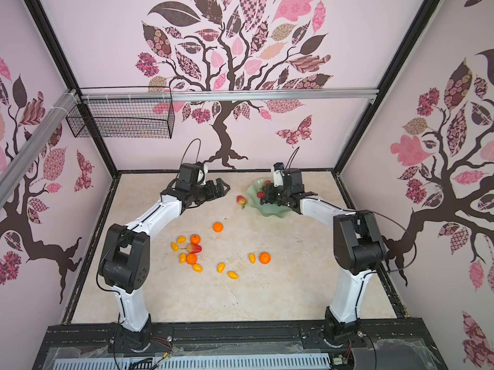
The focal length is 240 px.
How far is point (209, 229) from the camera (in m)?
1.01
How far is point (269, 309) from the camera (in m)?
0.82
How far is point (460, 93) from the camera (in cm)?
65.0
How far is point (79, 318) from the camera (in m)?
0.80
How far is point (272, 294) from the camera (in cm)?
84.6
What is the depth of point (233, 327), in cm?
78.6
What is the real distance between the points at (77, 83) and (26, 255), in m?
0.63
